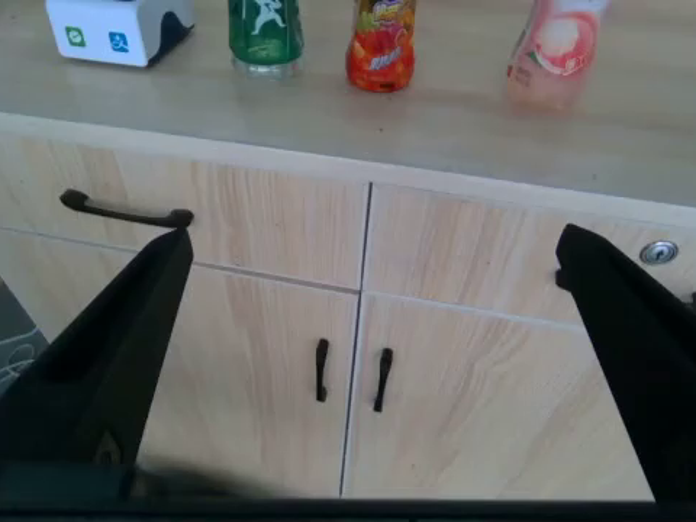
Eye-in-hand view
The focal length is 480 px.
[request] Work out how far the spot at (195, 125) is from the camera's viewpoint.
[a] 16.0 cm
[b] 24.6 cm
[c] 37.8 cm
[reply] c
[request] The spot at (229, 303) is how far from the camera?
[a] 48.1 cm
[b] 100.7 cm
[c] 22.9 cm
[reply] a
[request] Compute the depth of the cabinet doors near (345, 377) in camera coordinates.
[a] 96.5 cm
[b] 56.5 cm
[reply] b
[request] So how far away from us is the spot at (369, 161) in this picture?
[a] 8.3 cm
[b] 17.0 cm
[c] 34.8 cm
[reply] c
